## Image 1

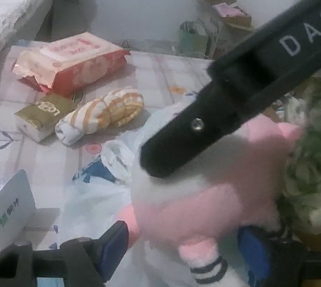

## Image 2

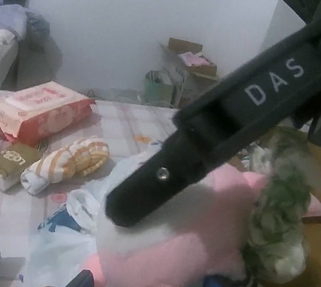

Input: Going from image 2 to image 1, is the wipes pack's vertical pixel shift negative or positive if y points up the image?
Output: positive
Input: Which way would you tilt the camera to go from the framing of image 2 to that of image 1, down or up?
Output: down
